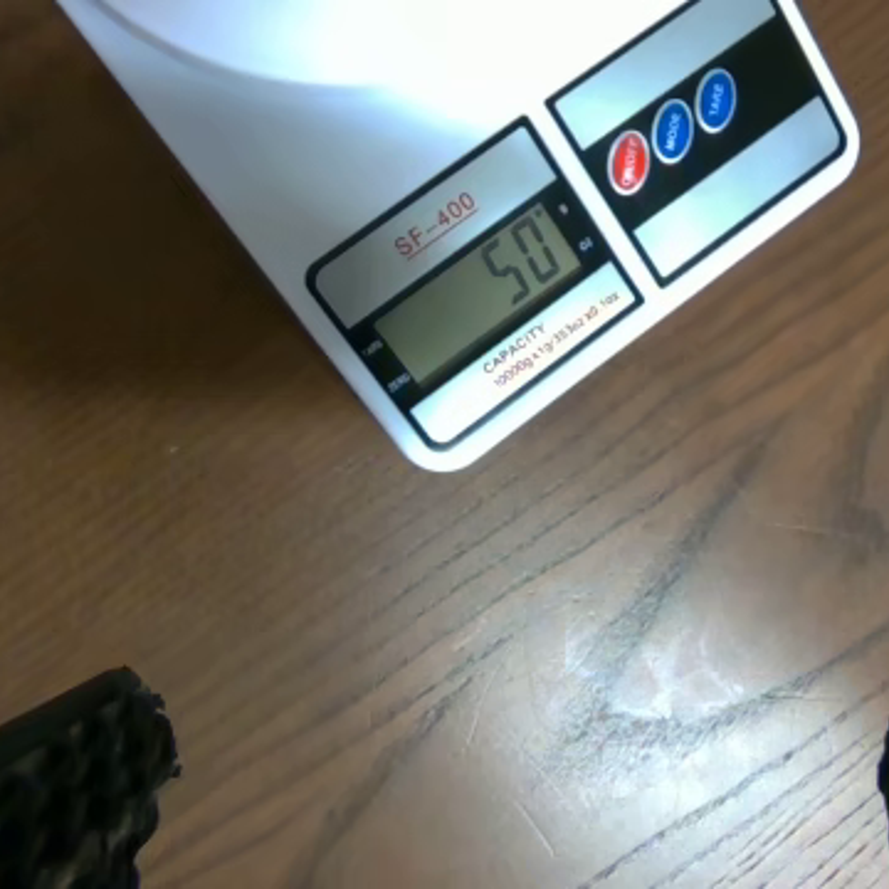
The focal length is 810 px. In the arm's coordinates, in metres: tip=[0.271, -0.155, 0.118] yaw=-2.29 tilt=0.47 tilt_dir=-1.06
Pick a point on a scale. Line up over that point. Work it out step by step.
Scale: at (490, 169)
Where the gripper would land: (449, 562)
Offset right in the image ≈ 0.007 m
Offset up in the image ≈ 0.099 m
Image right, in the arm's axes = (cos(yaw), sin(yaw)) = (cos(-2.29), sin(-2.29)) = (-0.659, -0.752)
Image up, in the arm's axes = (-sin(yaw), cos(yaw)) = (0.752, -0.659)
Move = offset right · image right + offset up · image up = 0.007 · (-0.659, -0.752) + 0.099 · (0.752, -0.659) = (0.070, -0.071) m
Target = tip + move = (0.271, -0.155) + (0.070, -0.071) = (0.341, -0.226) m
Distance to move = √(0.070² + (-0.071)²) = 0.100 m
Lined up to begin with (within 0.02 m)? 0.100 ≥ 0.02, so no
